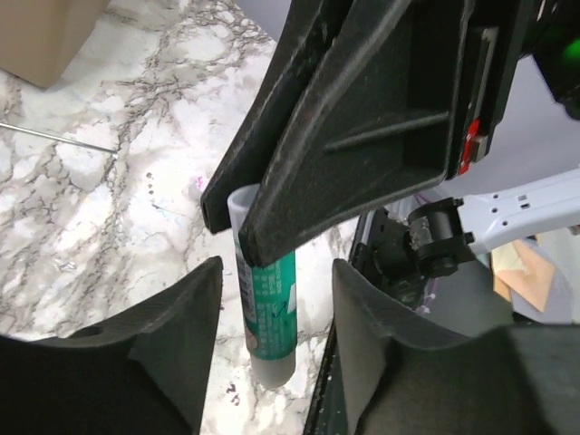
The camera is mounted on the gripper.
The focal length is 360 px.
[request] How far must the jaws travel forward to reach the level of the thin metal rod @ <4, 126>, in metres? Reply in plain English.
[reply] The axial distance from the jaws to the thin metal rod @ <4, 126> is 0.181 metres.
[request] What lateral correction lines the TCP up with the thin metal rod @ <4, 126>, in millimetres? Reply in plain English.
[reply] To line the gripper up with the thin metal rod @ <4, 126>, it needs to move 246 millimetres left.
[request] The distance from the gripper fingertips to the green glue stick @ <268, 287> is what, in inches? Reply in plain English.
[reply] Distance from the claw tips to the green glue stick @ <268, 287> is estimated at 1.4 inches.
